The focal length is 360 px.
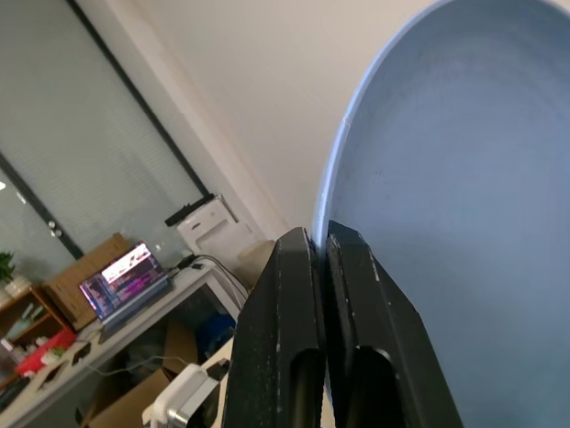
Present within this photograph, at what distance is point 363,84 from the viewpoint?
89 mm

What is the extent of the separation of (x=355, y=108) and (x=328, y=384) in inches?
2.55

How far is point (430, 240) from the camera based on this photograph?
0.130 meters

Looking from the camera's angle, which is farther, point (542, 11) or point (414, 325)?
point (542, 11)

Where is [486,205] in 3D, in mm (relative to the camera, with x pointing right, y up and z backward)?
(78, 3, -141)

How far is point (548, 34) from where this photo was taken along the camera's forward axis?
145 mm

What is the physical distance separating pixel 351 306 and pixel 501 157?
11.8 centimetres

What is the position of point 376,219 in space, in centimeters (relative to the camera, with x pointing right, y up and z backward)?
(3.1, -0.2, -12.2)

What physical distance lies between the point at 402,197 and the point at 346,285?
6.7cm

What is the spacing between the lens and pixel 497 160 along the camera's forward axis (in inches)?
5.76

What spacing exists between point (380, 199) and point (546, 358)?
3.87 inches

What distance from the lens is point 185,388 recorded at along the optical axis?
258 mm

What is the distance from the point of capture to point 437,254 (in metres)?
0.130

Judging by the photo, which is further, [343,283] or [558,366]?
[558,366]

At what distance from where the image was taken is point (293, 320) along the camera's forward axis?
0.209 ft

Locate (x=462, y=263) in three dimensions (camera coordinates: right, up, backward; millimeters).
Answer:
(65, -18, -134)

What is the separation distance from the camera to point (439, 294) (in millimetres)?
128

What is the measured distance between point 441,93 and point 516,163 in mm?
48

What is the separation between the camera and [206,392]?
0.850ft

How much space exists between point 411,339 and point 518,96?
0.134 meters

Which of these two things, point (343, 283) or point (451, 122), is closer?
point (343, 283)
